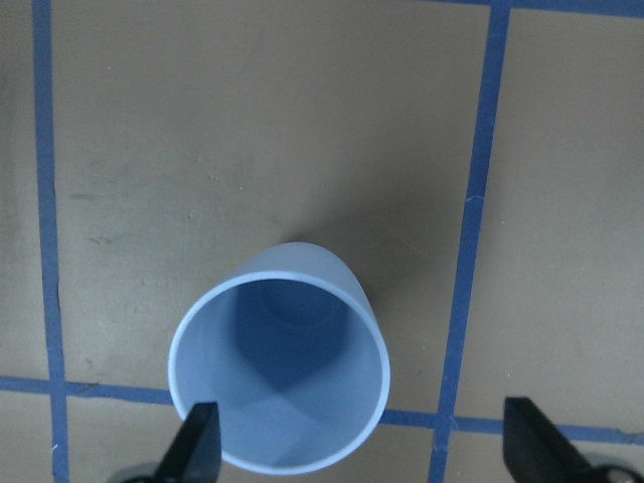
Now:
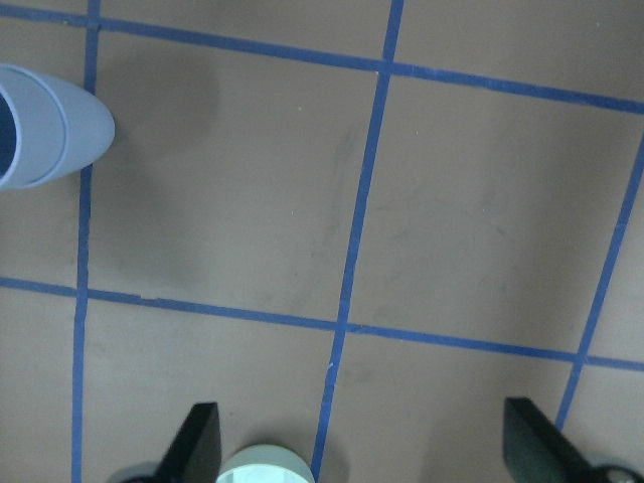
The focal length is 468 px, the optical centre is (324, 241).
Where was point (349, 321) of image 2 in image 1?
[68, 380]
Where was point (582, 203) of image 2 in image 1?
[401, 167]
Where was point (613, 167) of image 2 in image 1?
[444, 102]
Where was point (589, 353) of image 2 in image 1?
[457, 412]
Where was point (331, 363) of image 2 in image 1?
[55, 444]
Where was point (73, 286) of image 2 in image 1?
out of view
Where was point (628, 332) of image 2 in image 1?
[517, 376]
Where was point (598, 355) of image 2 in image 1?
[473, 416]
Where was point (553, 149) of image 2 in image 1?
[338, 79]
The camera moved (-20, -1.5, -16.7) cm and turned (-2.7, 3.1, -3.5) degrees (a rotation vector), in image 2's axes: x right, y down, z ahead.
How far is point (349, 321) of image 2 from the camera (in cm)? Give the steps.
Same point in image 1: (68, 380)
Lens distortion: small
Corrected for the turn = (68, 380) rotated by (2.7, -3.1, 3.5) degrees = (30, 343)
Parallax in x = 30 - 349 = -319 px
Pixels from centre = 30 - 324 = -294 px
Depth = (focal length * move right - pixels from centre * move ahead) / parallax = (468 * (-20) - (-294) * (-16.7)) / (-319) = (-9360 - 4909.8) / (-319) = -14269.8 / (-319) = 44.7 cm
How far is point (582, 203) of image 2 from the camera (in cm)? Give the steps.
Same point in image 1: (401, 167)
Lens distortion: small
Corrected for the turn = (401, 167) rotated by (2.7, -3.1, 3.5) degrees = (381, 149)
Parallax in x = 381 - 582 = -201 px
Pixels from centre = 381 - 324 = 57 px
Depth = (focal length * move right - pixels from centre * move ahead) / parallax = (468 * (-20) - 57 * (-16.7)) / (-201) = (-9360 - (-951.9)) / (-201) = -8408.1 / (-201) = 41.8 cm
